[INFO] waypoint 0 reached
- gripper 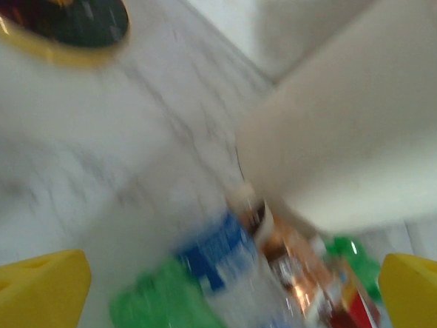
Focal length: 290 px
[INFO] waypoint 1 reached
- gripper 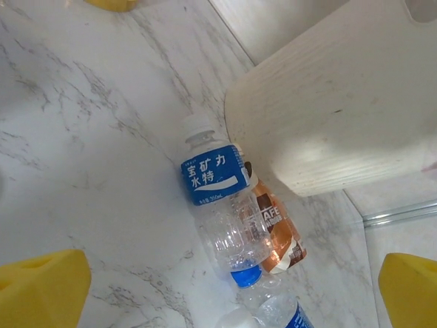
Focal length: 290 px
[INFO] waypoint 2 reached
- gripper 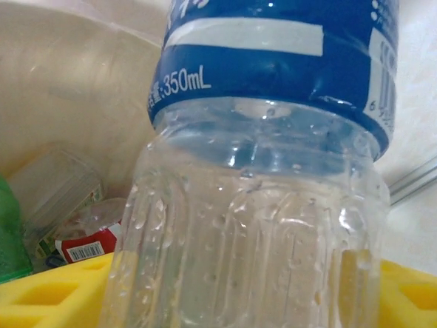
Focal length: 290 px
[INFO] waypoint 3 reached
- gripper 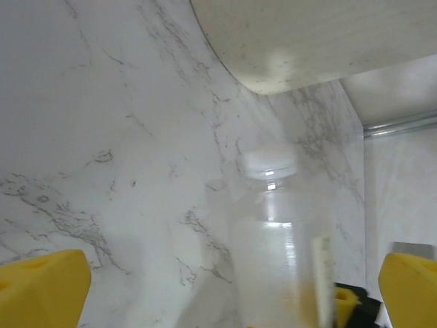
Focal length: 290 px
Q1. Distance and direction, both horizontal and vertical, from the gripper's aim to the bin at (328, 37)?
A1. 7.8 cm right, then 5.5 cm up

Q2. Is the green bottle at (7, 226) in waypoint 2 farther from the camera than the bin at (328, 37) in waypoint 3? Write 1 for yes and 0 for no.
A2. 0

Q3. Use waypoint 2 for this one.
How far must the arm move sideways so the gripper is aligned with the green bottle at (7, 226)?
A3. 14.8 cm left

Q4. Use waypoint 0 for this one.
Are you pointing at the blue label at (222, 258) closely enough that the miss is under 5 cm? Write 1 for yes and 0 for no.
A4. 0

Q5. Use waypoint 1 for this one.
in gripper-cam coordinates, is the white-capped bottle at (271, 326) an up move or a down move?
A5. down

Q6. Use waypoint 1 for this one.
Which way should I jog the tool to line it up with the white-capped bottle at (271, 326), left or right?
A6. right

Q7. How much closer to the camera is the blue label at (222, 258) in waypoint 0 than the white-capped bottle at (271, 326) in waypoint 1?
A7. 6.8 cm

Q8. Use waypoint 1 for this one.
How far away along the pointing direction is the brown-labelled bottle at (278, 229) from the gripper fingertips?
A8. 19.3 cm

